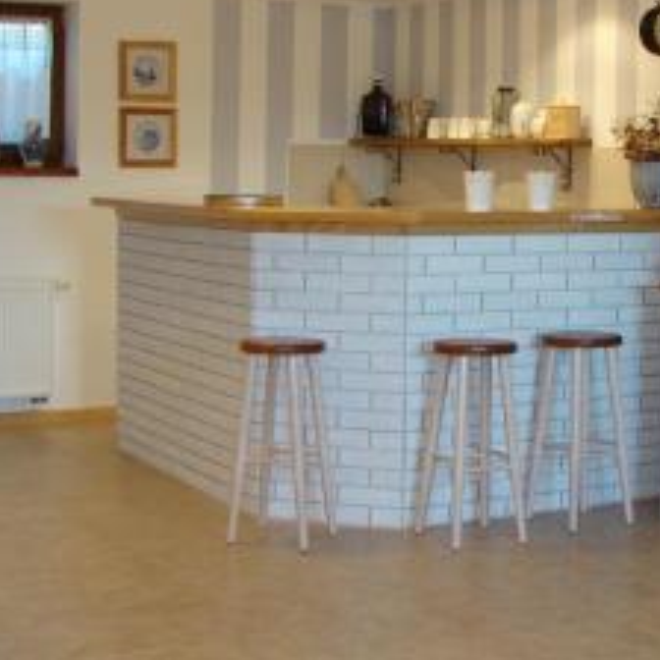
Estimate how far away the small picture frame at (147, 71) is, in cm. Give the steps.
Edge pixels: (147, 40), (147, 102)
Physical span ≈ 31.6 cm
Span in pixels = 102 - 40 = 62 px
Focal length ≈ 1600 px
Depth = focal length · physical span / span in pixels = 1600 · 31.6 / 62 = 815.5 cm
